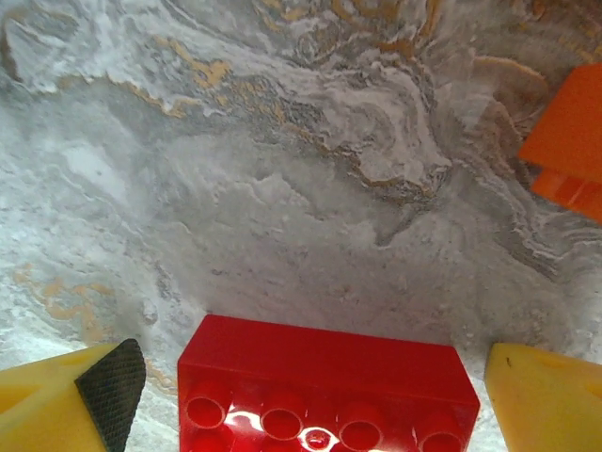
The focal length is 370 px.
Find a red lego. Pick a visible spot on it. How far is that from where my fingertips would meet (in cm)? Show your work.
Where the fingertips would meet: pixel (310, 365), depth ≈ 9.3 cm
Red lego: pixel (264, 386), depth ≈ 7.7 cm
Ahead = object depth - fingertip depth = 7.7 - 9.3 = -1.6 cm
Right of the fingertips ≈ -1.0 cm
Down from the fingertips ≈ -0.2 cm
Total distance = √(ahead² + right² + down²) = √((-1.6)² + (-1.0)² + (-0.2)²) = 1.9 cm
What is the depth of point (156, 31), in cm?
7.4
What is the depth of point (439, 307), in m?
0.088
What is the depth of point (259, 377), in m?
0.076
